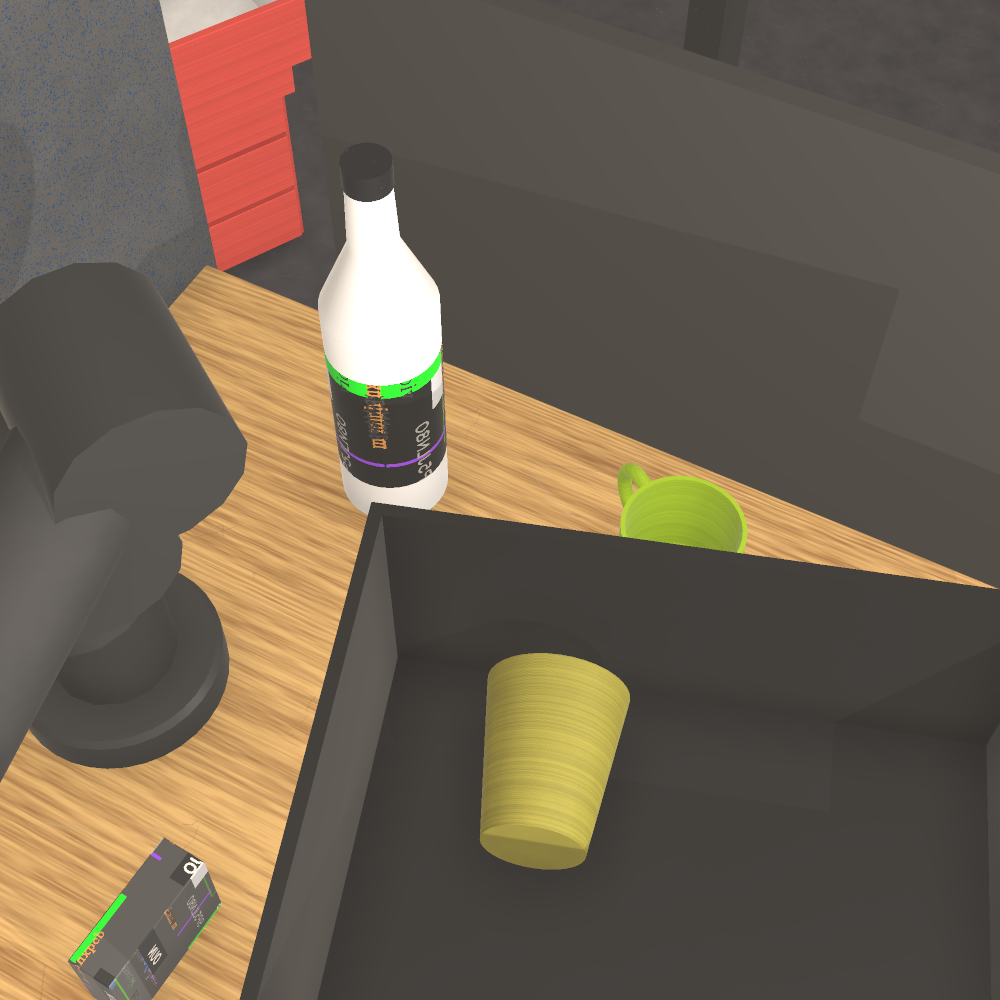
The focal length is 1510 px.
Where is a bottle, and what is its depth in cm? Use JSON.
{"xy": [383, 348], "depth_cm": 91.5}
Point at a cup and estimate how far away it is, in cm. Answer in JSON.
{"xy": [547, 757], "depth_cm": 86.9}
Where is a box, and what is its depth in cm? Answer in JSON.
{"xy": [147, 927], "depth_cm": 82.8}
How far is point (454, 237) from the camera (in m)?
1.358
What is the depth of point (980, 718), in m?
0.937
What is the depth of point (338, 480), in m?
1.086
